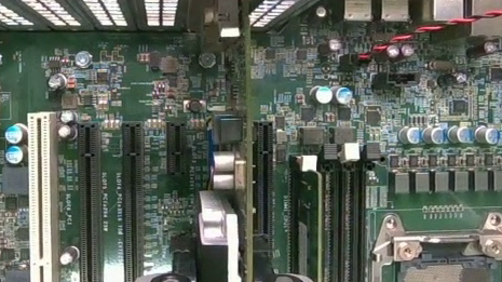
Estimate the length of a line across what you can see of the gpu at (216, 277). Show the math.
Physical size ~ 1.1 cm
Endpoints: (199, 277), (240, 277)
Apparent size = 240 - 199 = 41 px
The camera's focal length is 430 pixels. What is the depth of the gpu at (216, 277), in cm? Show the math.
Distance from the camera = focal length * physical size / apparent size = 430 * 1.1 / 41 = 11.5 cm
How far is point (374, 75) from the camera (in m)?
0.21
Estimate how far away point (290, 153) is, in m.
0.21
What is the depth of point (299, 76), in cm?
20.8
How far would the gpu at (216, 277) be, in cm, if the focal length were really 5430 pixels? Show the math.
Distance from the camera = focal length * physical size / apparent size = 5430 * 1.1 / 41 = 145.7 cm
